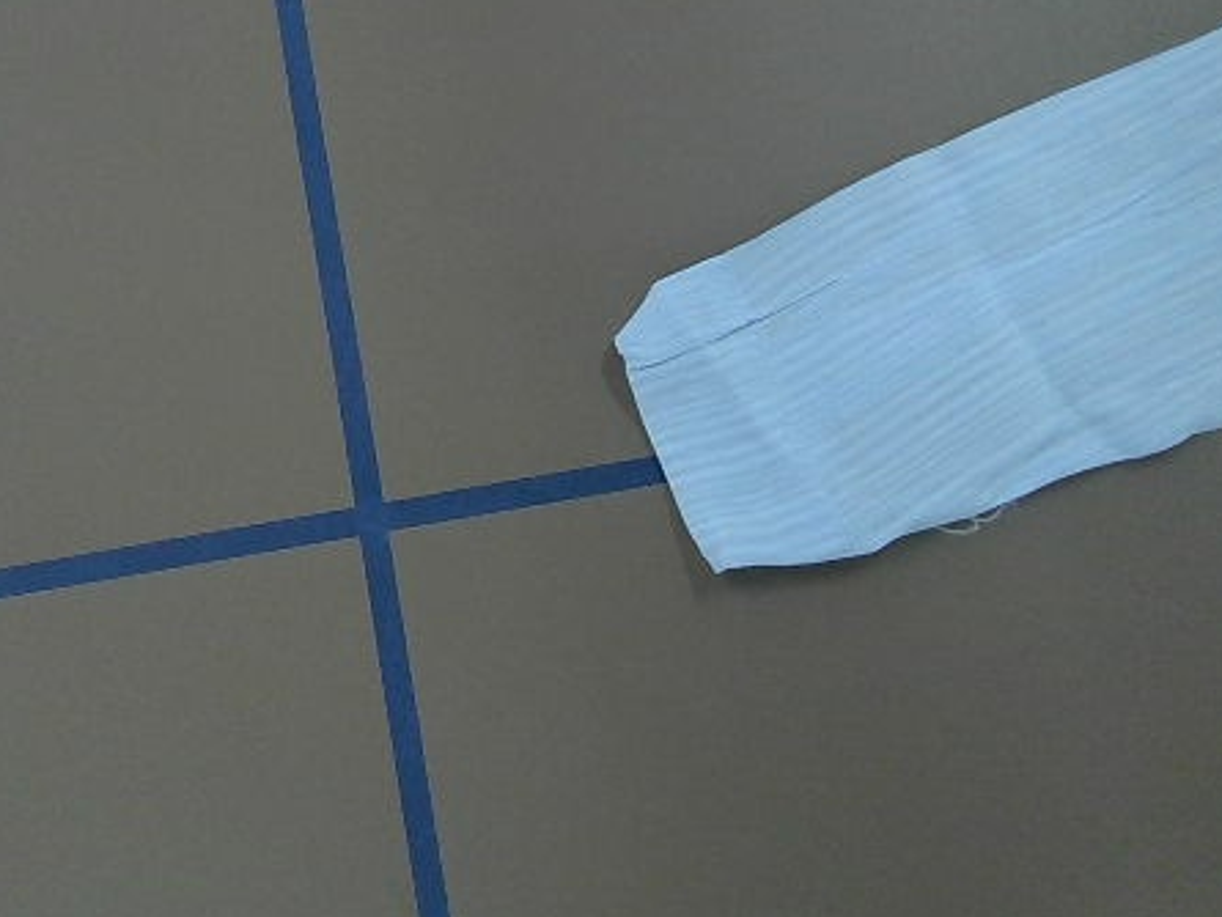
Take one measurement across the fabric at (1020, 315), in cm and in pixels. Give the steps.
True size ≈ 12.3 cm
Edge pixels: (945, 142), (1087, 467)
Size in the image = sqrt((1087 - 945)^2 + (467 - 142)^2) = 355 px
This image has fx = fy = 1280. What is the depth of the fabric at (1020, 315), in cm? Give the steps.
Distance = focal length * true size / size in the image = 1280 * 12.3 / 355 = 44.3 cm
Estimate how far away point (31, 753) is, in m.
0.430
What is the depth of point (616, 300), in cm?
45.4
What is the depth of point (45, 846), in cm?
42.4
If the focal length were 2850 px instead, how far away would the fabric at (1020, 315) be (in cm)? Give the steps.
Distance = focal length * true size / size in the image = 2850 * 12.3 / 355 = 98.7 cm
